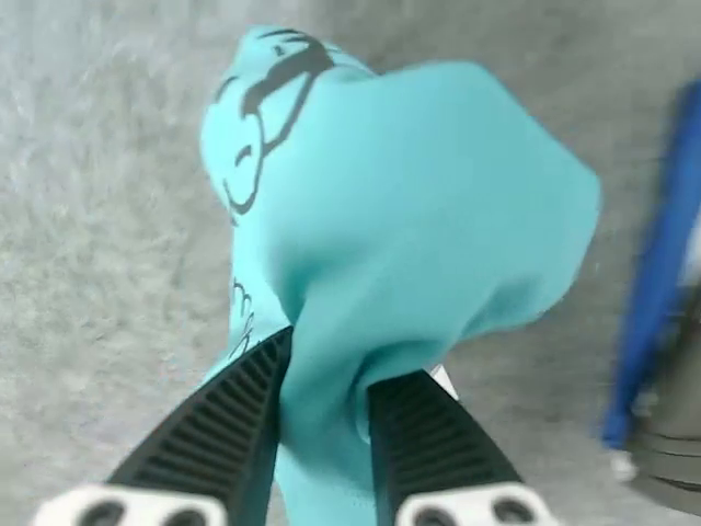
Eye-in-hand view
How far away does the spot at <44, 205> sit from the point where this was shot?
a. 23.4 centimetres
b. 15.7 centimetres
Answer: a
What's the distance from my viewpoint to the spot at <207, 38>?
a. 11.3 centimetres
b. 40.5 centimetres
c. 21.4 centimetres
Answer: c
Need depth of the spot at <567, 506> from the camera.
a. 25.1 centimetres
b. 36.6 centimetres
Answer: a
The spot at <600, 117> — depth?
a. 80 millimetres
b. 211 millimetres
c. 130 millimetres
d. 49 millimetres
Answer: b
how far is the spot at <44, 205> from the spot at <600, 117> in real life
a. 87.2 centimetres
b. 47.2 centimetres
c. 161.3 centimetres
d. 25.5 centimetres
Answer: d
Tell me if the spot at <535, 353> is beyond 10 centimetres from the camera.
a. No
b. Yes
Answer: b
